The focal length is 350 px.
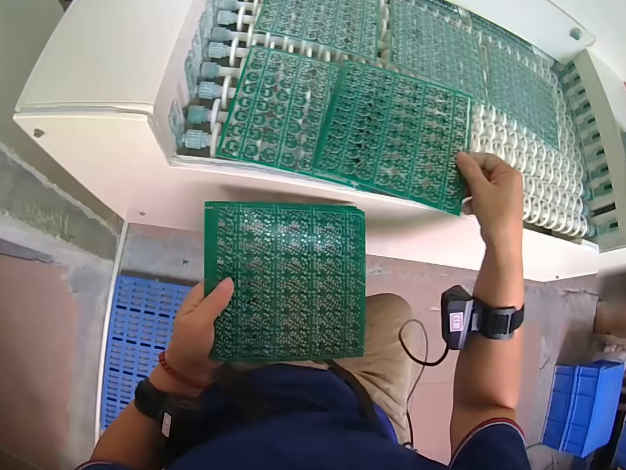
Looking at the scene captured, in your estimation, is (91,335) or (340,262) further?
(91,335)

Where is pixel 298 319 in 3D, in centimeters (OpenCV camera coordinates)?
(-1.4, 8.8, 35.2)

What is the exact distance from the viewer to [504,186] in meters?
0.313

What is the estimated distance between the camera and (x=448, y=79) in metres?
0.440

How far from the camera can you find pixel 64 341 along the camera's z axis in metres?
0.989

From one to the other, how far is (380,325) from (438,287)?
0.774 m

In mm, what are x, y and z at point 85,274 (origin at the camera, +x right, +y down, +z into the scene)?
(-840, 140, 1075)

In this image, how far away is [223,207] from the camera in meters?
0.345

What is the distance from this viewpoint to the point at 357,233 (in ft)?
1.258

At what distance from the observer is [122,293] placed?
3.587ft

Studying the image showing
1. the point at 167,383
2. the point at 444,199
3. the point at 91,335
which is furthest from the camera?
the point at 91,335

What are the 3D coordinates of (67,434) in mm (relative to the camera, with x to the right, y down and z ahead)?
(-917, 766, 903)

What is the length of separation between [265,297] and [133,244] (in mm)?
1018

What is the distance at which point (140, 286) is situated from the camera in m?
1.115

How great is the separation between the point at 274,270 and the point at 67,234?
708 millimetres

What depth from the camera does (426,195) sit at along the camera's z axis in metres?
0.356

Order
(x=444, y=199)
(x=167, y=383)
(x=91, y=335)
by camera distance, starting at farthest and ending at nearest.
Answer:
(x=91, y=335) > (x=444, y=199) > (x=167, y=383)

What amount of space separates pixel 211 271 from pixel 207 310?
4.2 cm

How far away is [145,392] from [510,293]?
406 mm

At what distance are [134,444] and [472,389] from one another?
38.3 cm

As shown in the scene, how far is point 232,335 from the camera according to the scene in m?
0.332
